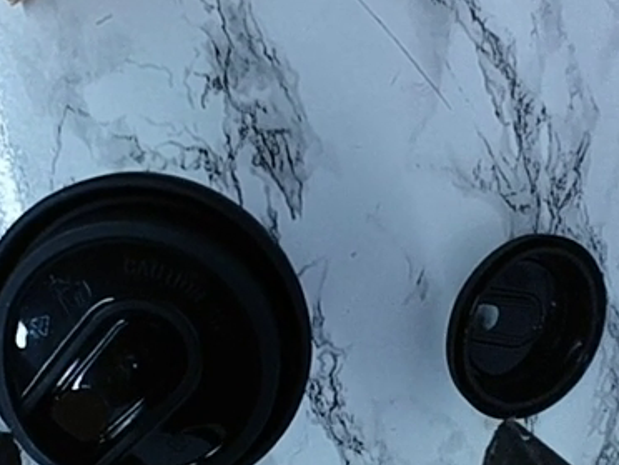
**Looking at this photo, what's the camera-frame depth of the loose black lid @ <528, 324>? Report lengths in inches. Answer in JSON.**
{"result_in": 10.6}

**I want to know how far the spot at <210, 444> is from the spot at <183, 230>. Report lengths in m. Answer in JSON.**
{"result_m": 0.053}

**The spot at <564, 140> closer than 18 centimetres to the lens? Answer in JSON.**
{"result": false}

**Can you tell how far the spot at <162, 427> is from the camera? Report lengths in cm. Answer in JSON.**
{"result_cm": 13.0}

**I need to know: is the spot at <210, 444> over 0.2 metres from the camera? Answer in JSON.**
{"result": false}

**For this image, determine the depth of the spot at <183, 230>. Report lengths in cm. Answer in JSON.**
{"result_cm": 12.5}

